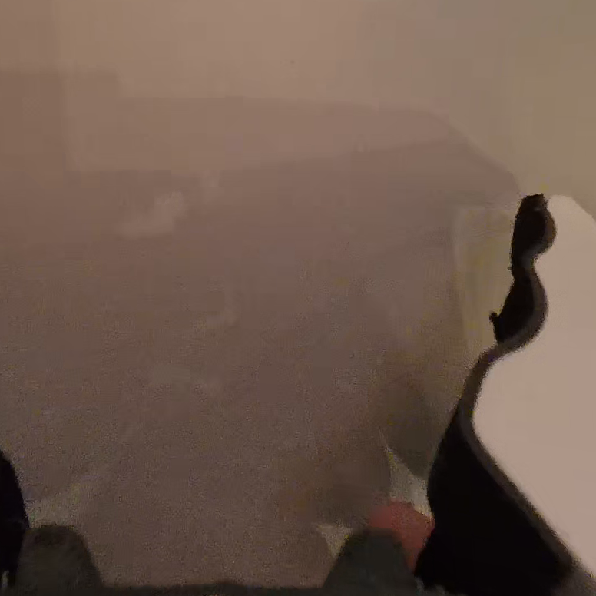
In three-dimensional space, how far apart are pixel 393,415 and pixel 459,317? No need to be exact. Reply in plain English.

Estimated: 1 inch.

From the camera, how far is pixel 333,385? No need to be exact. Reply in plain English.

Estimated at 5 inches.

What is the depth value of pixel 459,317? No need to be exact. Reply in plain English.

Close to 6 inches.

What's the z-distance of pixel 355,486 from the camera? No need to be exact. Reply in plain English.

I'd estimate 6 inches.

